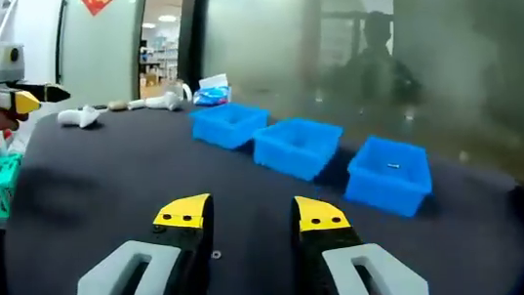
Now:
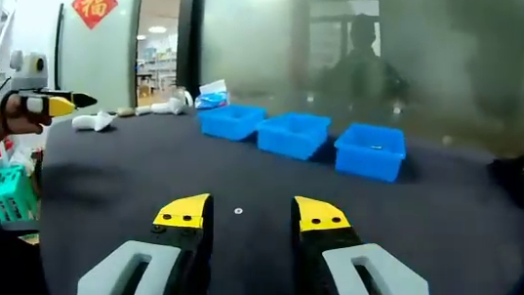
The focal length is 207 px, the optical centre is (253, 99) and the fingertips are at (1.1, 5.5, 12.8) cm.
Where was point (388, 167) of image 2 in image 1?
[408, 200]
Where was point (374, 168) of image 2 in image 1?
[389, 198]
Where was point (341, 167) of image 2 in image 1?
[351, 196]
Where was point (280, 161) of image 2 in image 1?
[280, 176]
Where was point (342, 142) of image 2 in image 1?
[356, 165]
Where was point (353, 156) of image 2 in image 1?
[367, 182]
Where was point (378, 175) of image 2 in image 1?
[395, 208]
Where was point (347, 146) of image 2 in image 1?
[361, 170]
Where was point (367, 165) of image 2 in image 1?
[381, 193]
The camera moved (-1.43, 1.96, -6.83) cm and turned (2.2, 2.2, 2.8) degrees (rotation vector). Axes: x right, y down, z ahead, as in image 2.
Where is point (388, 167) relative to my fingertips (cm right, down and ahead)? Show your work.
Same point in image 1: (408, 200)
Lens distortion: too large to triangulate
Estimated depth ≈ 26.0 cm
Right of the camera ≈ 21.2 cm
Down from the camera ≈ 10.6 cm
From the fingertips = (right, down, depth) - fingertips = (21.2, 10.6, 26.0) - (1.1, 5.5, 12.8) = (20.1, 5.1, 13.2) cm
Between the fingers? no
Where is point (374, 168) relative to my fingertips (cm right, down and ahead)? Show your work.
Same point in image 1: (389, 198)
Lens distortion: too large to triangulate
Estimated depth ≈ 27.6 cm
Right of the camera ≈ 19.3 cm
Down from the camera ≈ 11.0 cm
From the fingertips = (right, down, depth) - fingertips = (19.3, 11.0, 27.6) - (1.1, 5.5, 12.8) = (18.2, 5.5, 14.8) cm
Between the fingers? no
